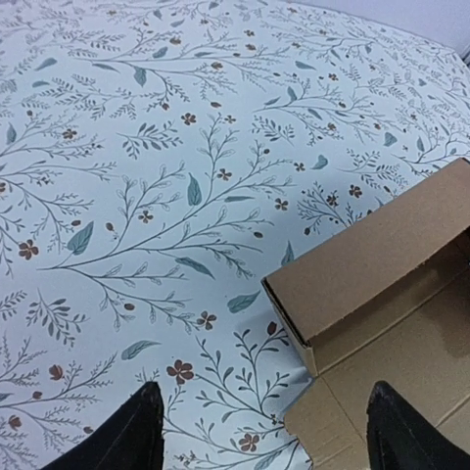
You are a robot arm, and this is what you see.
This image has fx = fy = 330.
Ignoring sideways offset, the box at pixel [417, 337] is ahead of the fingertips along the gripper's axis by 12.0 centimetres.
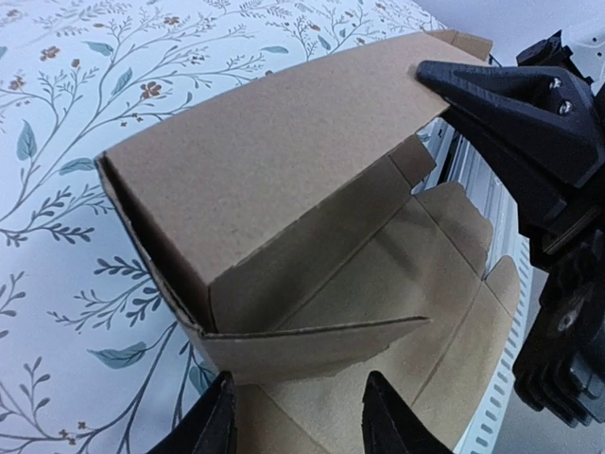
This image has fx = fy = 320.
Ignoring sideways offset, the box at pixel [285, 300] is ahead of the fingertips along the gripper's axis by 7.0 centimetres.
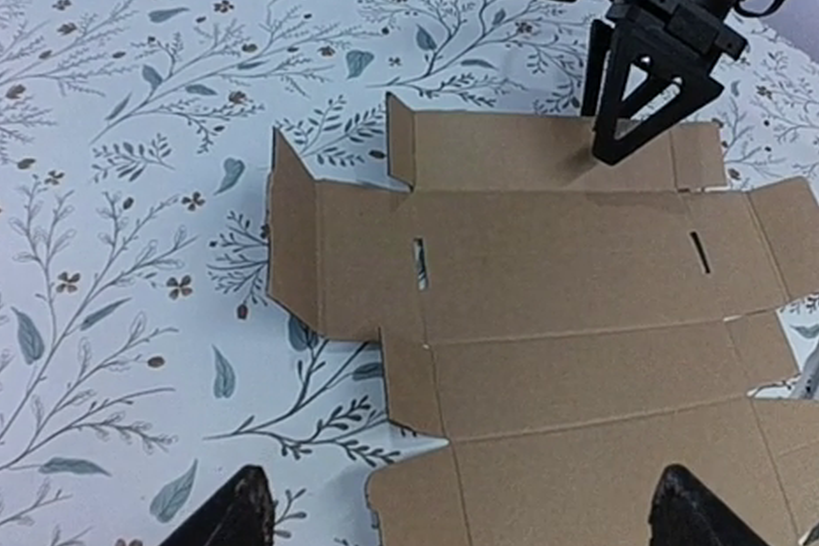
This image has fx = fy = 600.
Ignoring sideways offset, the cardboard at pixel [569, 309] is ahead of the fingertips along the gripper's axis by 19.6 centimetres.
